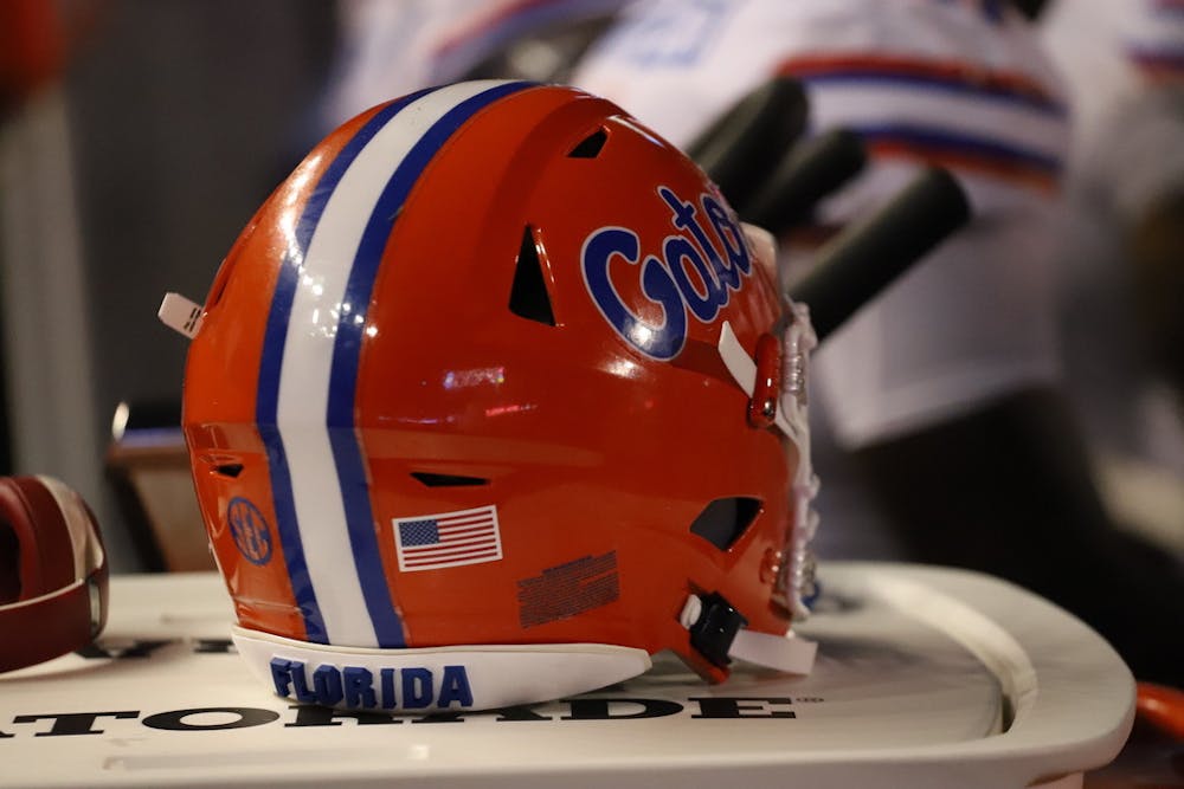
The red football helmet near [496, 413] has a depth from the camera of 79.4 cm.
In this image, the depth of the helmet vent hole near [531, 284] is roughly 82.1 cm.
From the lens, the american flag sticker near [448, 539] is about 80.1 cm away.
